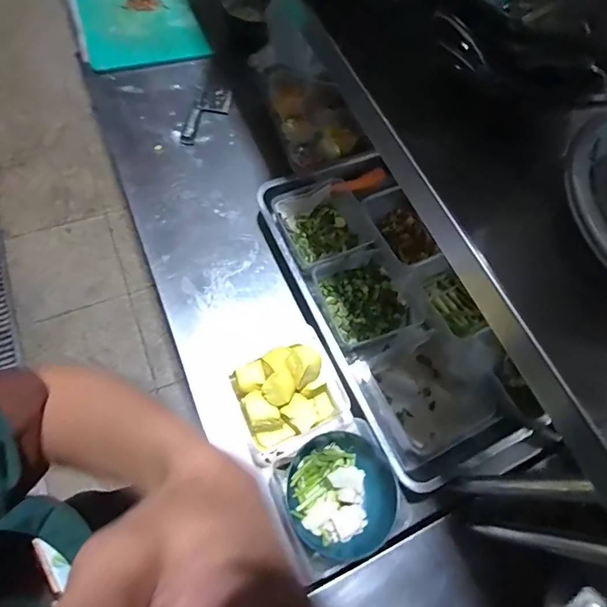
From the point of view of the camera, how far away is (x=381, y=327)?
0.732 metres

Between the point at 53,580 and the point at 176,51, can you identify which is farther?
the point at 176,51

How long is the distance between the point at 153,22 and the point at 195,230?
64.7 cm

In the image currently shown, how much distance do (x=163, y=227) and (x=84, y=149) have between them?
4.496 feet

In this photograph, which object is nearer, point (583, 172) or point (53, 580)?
point (53, 580)

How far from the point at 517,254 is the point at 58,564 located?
1.543ft

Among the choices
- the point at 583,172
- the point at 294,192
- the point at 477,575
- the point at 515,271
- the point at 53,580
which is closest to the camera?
the point at 53,580

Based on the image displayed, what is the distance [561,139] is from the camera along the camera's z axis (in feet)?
1.277

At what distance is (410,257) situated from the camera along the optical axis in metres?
0.792

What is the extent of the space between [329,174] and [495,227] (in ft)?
1.417

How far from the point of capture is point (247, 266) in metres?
0.777

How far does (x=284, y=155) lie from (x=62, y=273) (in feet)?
3.832

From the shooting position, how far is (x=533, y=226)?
0.419 meters

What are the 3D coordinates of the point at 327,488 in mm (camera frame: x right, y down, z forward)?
(35, 265, 599)

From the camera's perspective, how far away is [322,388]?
67.1cm

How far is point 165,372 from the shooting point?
1431mm

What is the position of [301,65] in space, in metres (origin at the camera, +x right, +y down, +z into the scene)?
(-0.005, -0.553, 0.925)

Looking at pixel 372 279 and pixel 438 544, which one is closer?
pixel 438 544

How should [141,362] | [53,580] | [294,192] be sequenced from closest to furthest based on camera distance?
[53,580], [294,192], [141,362]

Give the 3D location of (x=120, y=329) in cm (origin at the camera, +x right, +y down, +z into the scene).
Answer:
(-66.5, 9.1, 149.8)

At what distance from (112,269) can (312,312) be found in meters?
1.208

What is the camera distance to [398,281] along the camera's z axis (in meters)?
0.764

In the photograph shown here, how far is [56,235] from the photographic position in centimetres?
164.4
